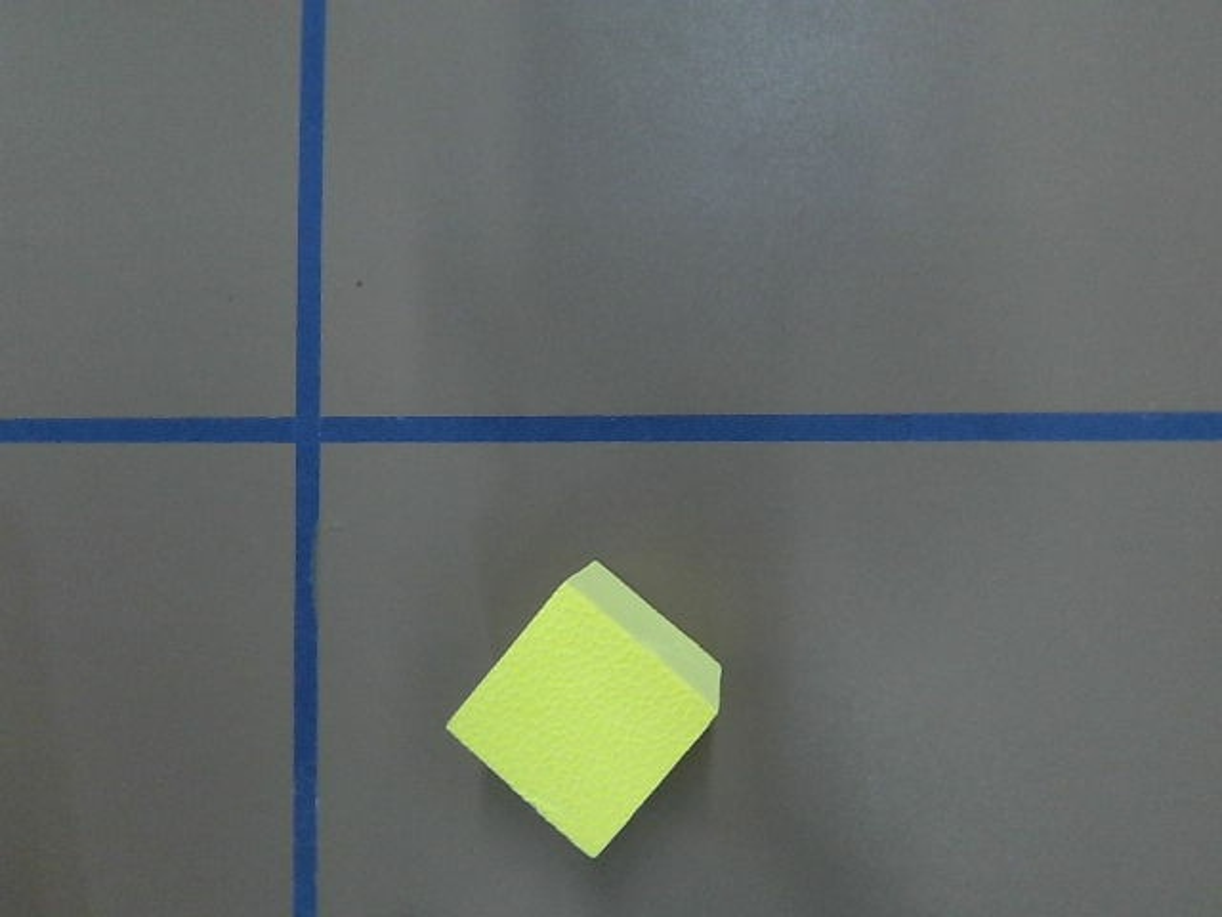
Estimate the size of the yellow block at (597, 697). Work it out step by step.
Physical size ≈ 7.3 cm
Opposite edges: (518, 792), (664, 620)
Size in the image = sqrt((664 - 518)^2 + (792 - 620)^2) = 226 px
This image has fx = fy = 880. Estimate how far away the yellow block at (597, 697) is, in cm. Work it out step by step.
Distance = focal length * physical size / size in the image = 880 * 7.3 / 226 = 28.4 cm
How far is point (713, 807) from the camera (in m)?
0.321
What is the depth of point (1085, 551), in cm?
30.6
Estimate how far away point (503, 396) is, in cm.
33.3
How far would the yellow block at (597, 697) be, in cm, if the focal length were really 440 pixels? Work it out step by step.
Distance = focal length * physical size / size in the image = 440 * 7.3 / 226 = 14.2 cm
